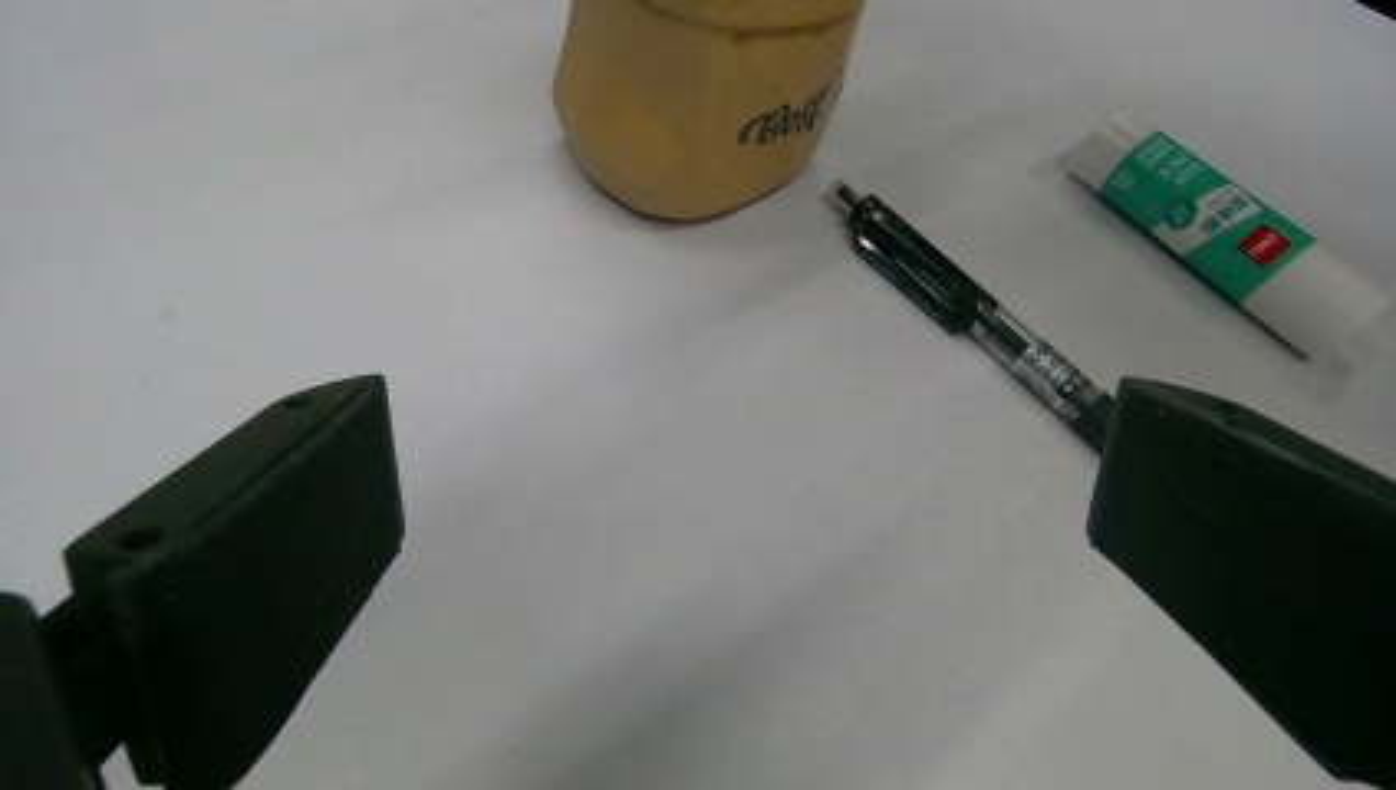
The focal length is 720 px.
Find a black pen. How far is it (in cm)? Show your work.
Location: (900, 255)
Edge pixels: (951, 335), (985, 294)
Span in pixels = √((985 − 951)² + (335 − 294)²) = 53 px
Physical span ≈ 1.4 cm
Distance = focal length × physical span ÷ span in pixels = 720 × 1.4 ÷ 53 = 19.0 cm
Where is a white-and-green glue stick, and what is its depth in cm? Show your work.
Location: (1242, 248)
Edge pixels: (1091, 136), (1356, 332)
Span in pixels = √((1356 − 1091)² + (332 − 136)²) = 330 px
Physical span ≈ 9.6 cm
Distance = focal length × physical span ÷ span in pixels = 720 × 9.6 ÷ 330 = 20.9 cm
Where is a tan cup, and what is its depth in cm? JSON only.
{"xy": [699, 80], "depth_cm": 17.1}
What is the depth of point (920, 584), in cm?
15.8
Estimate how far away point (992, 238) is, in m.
0.227
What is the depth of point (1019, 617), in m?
0.158
